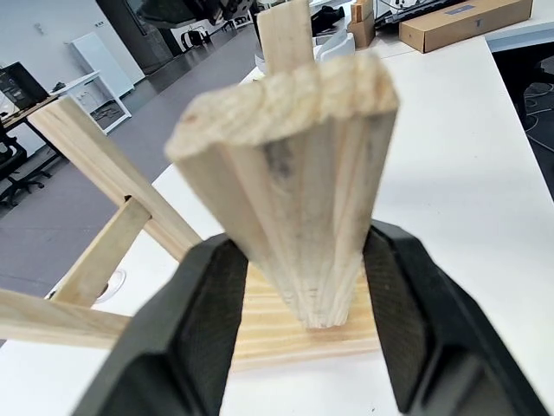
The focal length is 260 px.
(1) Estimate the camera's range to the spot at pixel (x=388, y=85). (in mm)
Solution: I'd say 55 millimeters.
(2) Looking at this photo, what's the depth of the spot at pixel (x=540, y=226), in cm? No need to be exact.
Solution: The camera is 25 centimeters from the spot at pixel (x=540, y=226).
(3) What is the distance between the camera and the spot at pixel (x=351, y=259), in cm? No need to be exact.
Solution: Estimated at 9 centimeters.
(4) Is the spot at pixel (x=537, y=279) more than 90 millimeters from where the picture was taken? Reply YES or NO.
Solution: YES
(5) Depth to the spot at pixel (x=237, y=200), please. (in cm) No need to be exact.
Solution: The camera is 7 centimeters from the spot at pixel (x=237, y=200).
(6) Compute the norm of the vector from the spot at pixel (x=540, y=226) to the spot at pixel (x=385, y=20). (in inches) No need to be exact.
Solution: ~29 inches
